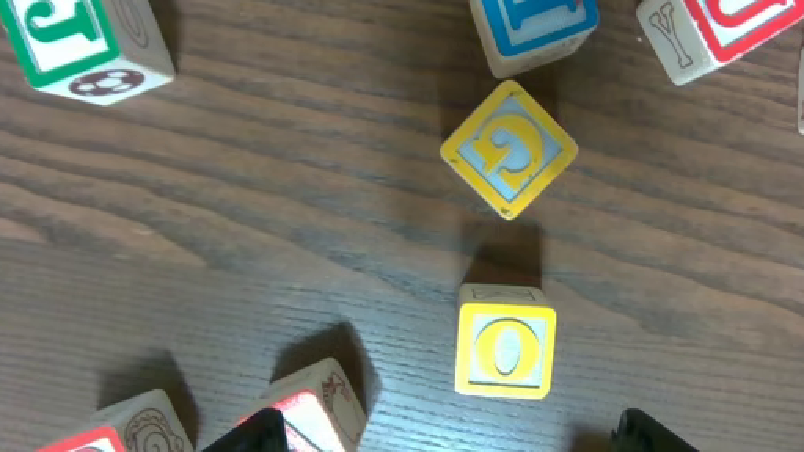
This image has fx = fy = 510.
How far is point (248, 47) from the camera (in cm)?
17.5
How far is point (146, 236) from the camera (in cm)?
18.5
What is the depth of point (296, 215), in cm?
18.3
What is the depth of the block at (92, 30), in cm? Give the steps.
Actual span ≈ 4.1 cm
Endpoints: (17, 59), (150, 9)
Span in the image = √((150 − 17)² + (59 − 9)²) = 142 px
Distance = focal length × actual span / span in the image = 510 × 4.1 / 142 = 14.7 cm
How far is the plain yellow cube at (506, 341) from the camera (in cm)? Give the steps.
Actual span ≈ 2.9 cm
Endpoints: (457, 339), (552, 343)
Span in the image = √((552 − 457)² + (343 − 339)²) = 95 px
Distance = focal length × actual span / span in the image = 510 × 2.9 / 95 = 15.6 cm
